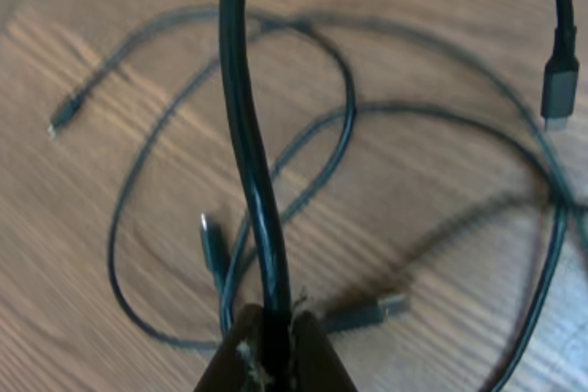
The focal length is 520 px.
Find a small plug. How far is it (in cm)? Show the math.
Location: (563, 64)
Edges: (555, 130), (566, 30)
Span in pixels = sqrt((566 - 555)**2 + (130 - 30)**2) = 101 px
True span ~ 4.9 cm
Depth = focal length * true span / span in pixels = 520 * 4.9 / 101 = 25.2 cm
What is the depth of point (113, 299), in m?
0.318
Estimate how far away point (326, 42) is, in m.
0.293
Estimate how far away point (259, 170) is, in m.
0.097
